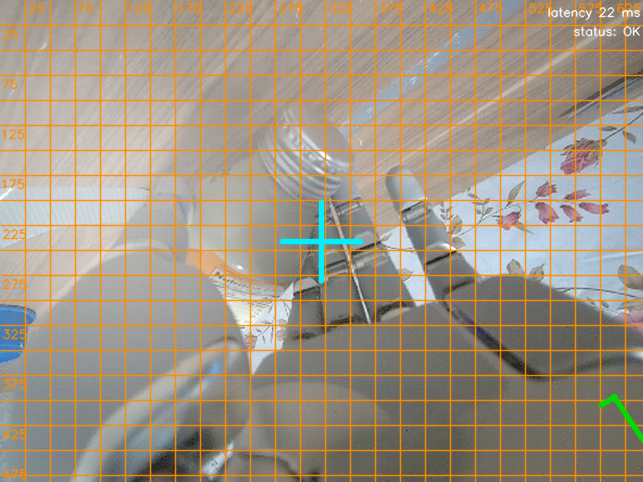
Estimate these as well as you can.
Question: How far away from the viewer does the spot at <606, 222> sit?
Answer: About 39.8 centimetres from the camera.

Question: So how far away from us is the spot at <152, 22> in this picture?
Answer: About 14.7 centimetres.

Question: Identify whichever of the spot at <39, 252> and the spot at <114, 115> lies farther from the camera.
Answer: The spot at <39, 252>, I'd say.

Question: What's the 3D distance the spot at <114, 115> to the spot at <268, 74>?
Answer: About 10.4 centimetres.

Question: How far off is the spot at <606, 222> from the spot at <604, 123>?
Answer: I get 11.8 centimetres.

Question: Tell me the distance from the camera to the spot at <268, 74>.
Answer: Looks like 19.8 centimetres.

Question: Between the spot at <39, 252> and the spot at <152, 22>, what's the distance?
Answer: It's about 24.4 centimetres.

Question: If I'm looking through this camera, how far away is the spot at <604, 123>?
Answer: Maybe 42.6 centimetres.

